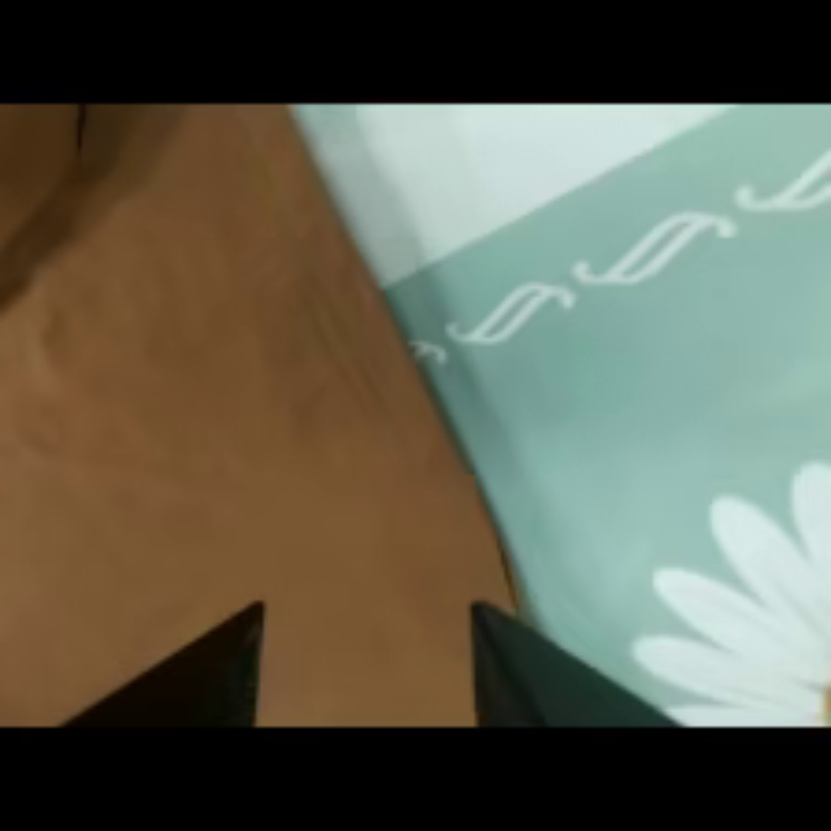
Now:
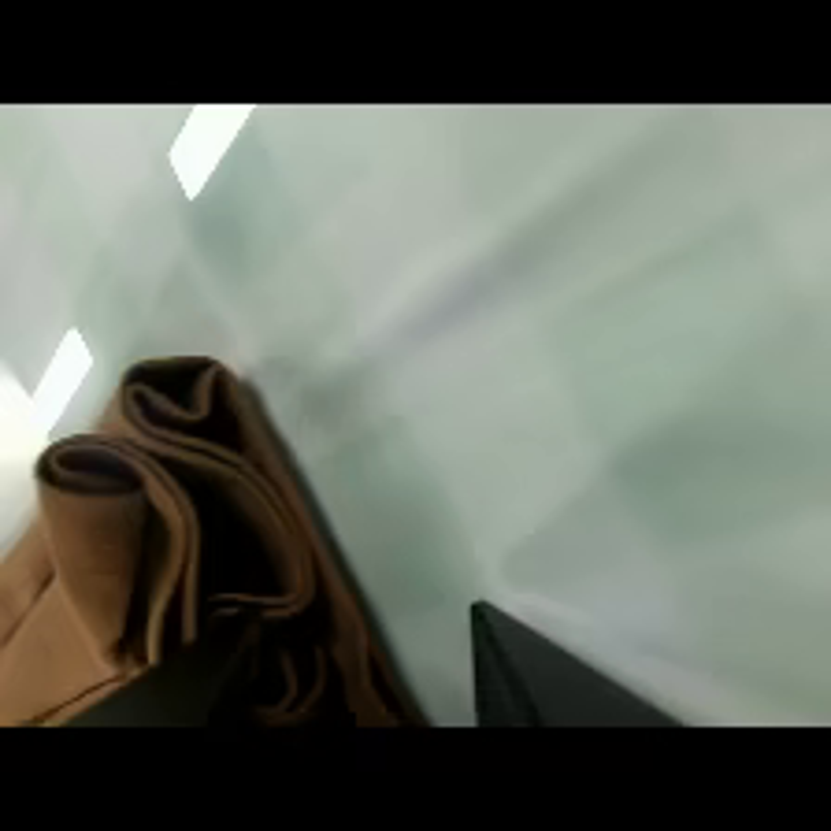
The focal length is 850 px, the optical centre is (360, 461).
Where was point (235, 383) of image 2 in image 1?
out of view
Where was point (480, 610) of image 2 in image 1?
on the gripper
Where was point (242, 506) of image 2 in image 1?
out of view
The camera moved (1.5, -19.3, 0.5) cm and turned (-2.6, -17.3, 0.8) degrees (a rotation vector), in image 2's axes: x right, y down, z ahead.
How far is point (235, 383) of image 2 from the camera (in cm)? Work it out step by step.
Match in image 1: out of view, so can't triangulate
Depth by eye ≈ 20.9 cm
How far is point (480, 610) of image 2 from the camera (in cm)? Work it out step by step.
Match in image 1: it moves with the camera, so can't triangulate
Depth by eye ≈ 18.5 cm
